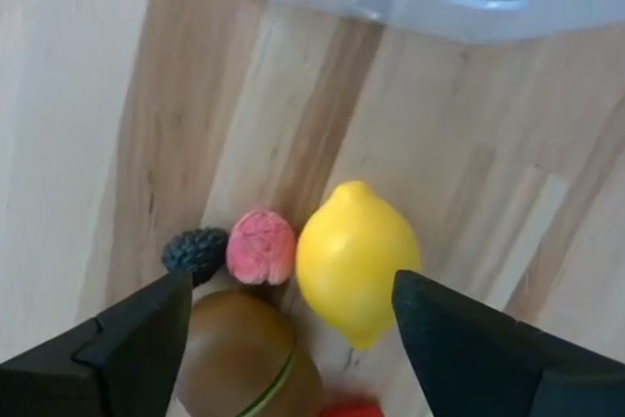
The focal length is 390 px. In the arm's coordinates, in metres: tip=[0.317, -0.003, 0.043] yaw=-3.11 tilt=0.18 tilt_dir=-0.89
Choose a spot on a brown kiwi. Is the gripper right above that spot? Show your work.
Brown kiwi: at (244, 363)
Where the gripper would land: (304, 256)
Error right in the picture ≈ -0.020 m
Error up in the picture ≈ -0.035 m
Picture right, in the arm's axes = (cos(yaw), sin(yaw)) = (cos(-3.11), sin(-3.11)) = (-1.000, -0.032)
Picture up, in the arm's axes = (-sin(yaw), cos(yaw)) = (0.032, -1.000)
Move = error right * picture right + error up * picture up = -0.020 * (-1.000, -0.032) + (-0.035) * (0.032, -1.000) = (0.019, 0.036) m
New position = tip + move = (0.317, -0.003) + (0.019, 0.036) = (0.336, 0.033) m
Distance to move = sqrt(0.019^2 + 0.036^2) = 0.041 m
Lined up (within 0.02 m)? 0.041 >= 0.02, so no
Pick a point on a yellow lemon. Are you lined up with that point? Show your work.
Yellow lemon: at (355, 262)
Where the gripper would land: (304, 256)
Error right in the picture ≈ 0.017 m
Error up in the picture ≈ 0.001 m
Picture right, in the arm's axes = (cos(yaw), sin(yaw)) = (cos(-3.11), sin(-3.11)) = (-1.000, -0.032)
Picture up, in the arm's axes = (-sin(yaw), cos(yaw)) = (0.032, -1.000)
Move = error right * picture right + error up * picture up = 0.017 * (-1.000, -0.032) + 0.001 * (0.032, -1.000) = (-0.017, -0.002) m
New position = tip + move = (0.317, -0.003) + (-0.017, -0.002) = (0.300, -0.005) m
Distance to move = sqrt((-0.017)^2 + (-0.002)^2) = 0.017 m
Lined up (within 0.02 m)? 0.017 < 0.02, so yes
